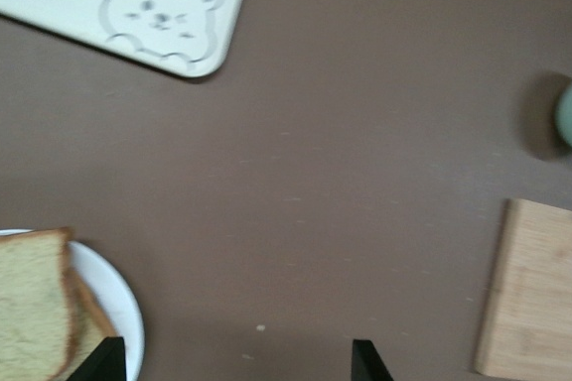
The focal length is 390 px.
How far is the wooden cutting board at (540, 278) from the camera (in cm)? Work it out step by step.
Actual span ~ 23.8 cm
Edge pixels: (528, 380), (550, 206)
Apparent span = sqrt((550 - 528)**2 + (380 - 206)**2) = 175 px
Depth = focal length * actual span / apparent span = 390 * 23.8 / 175 = 53.0 cm
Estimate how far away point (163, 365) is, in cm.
42.8
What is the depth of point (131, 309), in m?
0.387
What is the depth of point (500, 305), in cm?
50.0
